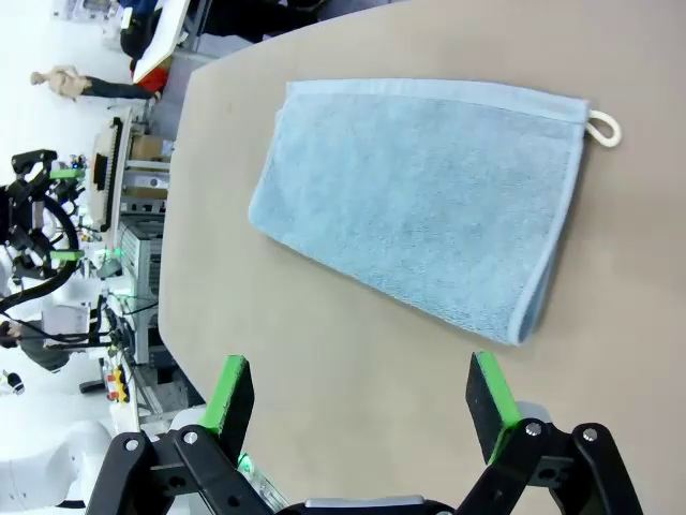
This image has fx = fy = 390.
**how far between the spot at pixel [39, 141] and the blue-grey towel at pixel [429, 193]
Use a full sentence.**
Between the spot at pixel [39, 141] and the blue-grey towel at pixel [429, 193], the distance is 4.42 m.

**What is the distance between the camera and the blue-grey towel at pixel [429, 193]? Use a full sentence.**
Seen from the camera, the blue-grey towel at pixel [429, 193] lies at a depth of 0.30 m.

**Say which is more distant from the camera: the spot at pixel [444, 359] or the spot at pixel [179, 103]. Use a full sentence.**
For the spot at pixel [444, 359] versus the spot at pixel [179, 103], the deeper object is the spot at pixel [179, 103].

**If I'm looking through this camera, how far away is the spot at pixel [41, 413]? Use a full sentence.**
The depth at the spot at pixel [41, 413] is 2.73 m.

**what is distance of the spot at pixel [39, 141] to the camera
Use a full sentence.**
The distance between the lens and the spot at pixel [39, 141] is 3.00 m.

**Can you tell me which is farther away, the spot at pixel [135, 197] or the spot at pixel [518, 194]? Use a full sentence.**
Of the two, the spot at pixel [135, 197] and the spot at pixel [518, 194], the farther is the spot at pixel [135, 197].

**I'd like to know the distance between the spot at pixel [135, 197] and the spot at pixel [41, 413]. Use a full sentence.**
Going straight from the spot at pixel [135, 197] to the spot at pixel [41, 413] covers 2.32 m.

